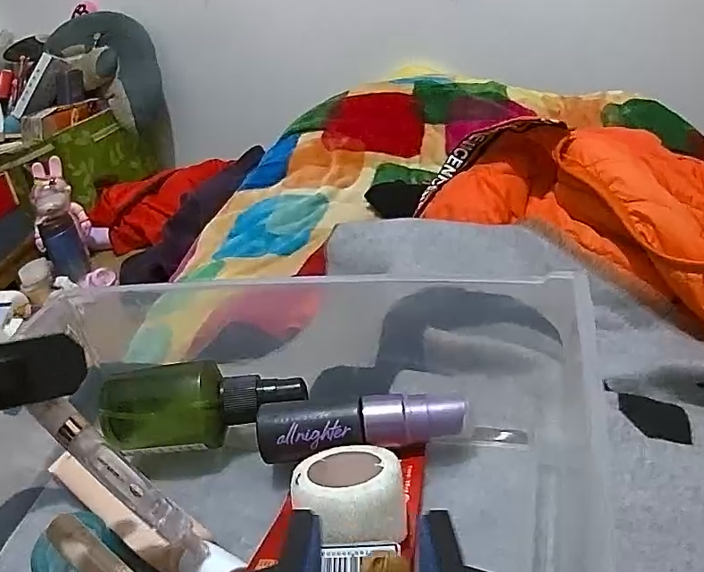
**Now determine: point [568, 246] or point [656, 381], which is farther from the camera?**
Point [568, 246]

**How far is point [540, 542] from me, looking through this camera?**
176mm

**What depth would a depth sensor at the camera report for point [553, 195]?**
470mm

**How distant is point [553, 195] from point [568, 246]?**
77mm

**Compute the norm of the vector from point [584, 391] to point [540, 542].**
74mm

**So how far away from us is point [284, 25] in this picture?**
1627mm

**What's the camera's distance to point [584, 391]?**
139mm

